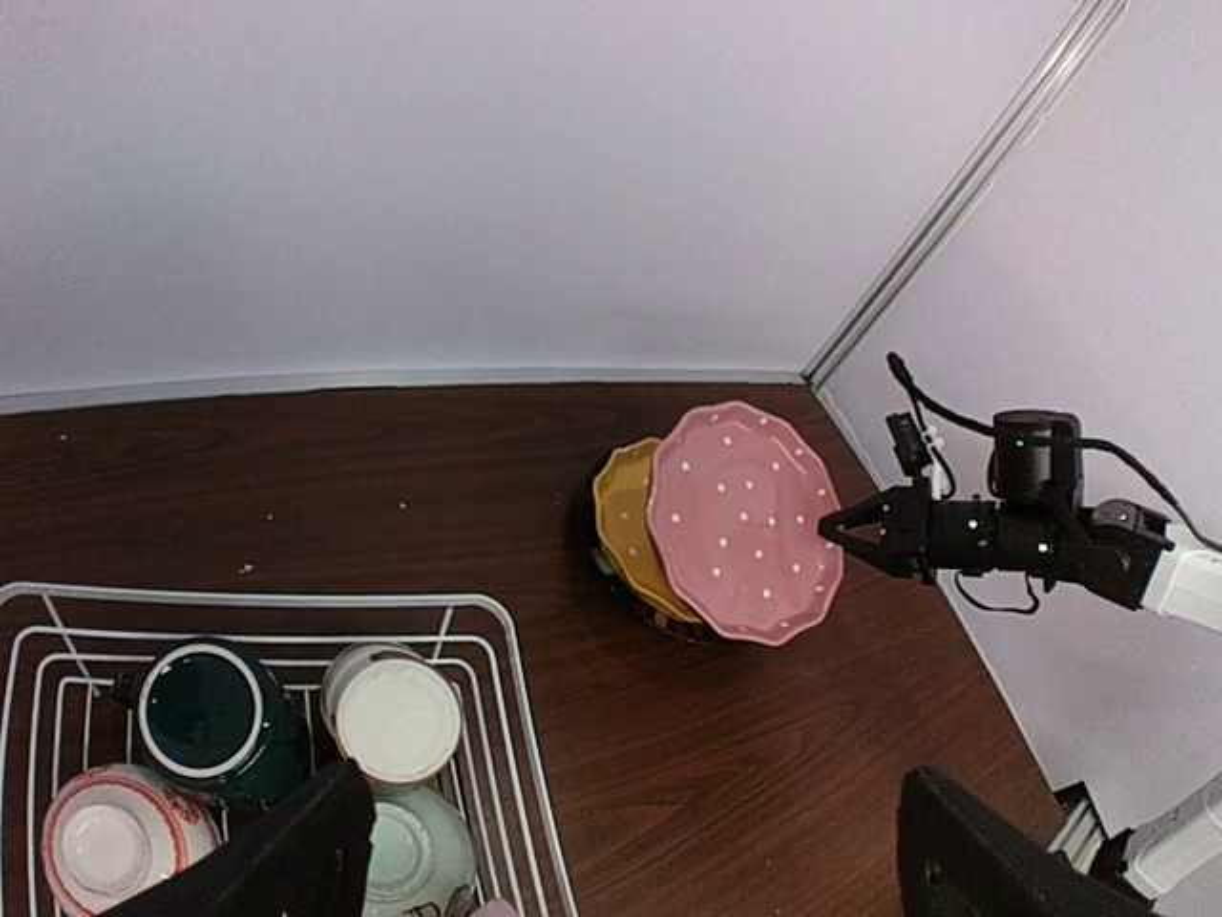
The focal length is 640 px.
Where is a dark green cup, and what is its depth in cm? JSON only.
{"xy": [222, 734], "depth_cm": 25.0}
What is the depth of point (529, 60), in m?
0.409
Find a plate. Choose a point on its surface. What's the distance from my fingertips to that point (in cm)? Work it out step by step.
Where the fingertips would meet: at (634, 810), depth ≈ 9.3 cm
Plate: at (739, 497), depth ≈ 52.4 cm
Ahead = object depth - fingertip depth = 52.4 - 9.3 = 43.1 cm
Right of the fingertips ≈ 9.1 cm
Down from the fingertips ≈ -3.6 cm
Distance = √(ahead² + right² + down²) = √(43.1² + 9.1² + (-3.6)²) = 44.2 cm
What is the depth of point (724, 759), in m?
0.482
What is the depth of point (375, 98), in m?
0.384
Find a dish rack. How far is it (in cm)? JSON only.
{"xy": [503, 803], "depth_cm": 39.2}
